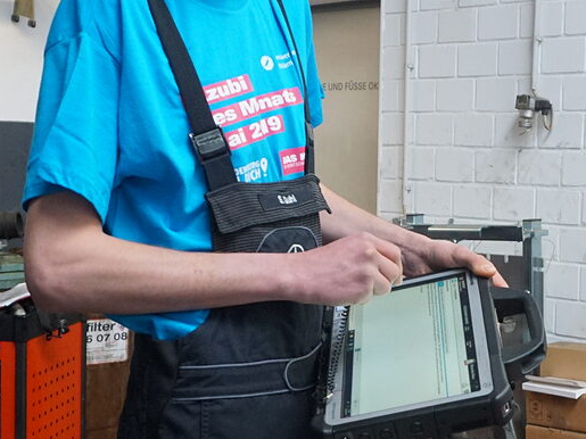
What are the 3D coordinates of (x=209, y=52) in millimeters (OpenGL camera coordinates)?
(-97, 202, -1241)

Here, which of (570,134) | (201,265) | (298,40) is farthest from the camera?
(570,134)

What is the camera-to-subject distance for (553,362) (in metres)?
3.48

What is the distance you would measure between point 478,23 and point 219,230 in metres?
2.89

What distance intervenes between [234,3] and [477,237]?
2.13 metres

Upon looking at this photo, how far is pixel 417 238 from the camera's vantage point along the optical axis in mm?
1390

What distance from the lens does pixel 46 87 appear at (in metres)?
1.18

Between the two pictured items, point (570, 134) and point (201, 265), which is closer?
point (201, 265)

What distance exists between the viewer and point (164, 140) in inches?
46.1

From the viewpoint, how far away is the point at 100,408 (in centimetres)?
480

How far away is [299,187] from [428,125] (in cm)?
288

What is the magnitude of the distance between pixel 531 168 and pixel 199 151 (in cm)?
273

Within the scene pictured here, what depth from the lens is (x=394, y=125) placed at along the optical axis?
4.25m

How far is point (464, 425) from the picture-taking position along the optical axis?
40.0 inches

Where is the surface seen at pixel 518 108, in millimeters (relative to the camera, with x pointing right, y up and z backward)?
(841, 414, -3696)

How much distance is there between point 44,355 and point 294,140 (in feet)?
4.69

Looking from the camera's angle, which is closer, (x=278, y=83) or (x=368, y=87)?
(x=278, y=83)

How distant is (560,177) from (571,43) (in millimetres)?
495

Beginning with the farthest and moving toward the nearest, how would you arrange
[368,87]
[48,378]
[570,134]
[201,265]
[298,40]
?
1. [368,87]
2. [570,134]
3. [48,378]
4. [298,40]
5. [201,265]

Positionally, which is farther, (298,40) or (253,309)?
(298,40)

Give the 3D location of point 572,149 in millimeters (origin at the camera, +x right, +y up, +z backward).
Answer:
(1023, 255, -3600)

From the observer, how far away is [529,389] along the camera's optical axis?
3304 mm

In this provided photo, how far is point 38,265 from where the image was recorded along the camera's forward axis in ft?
3.75
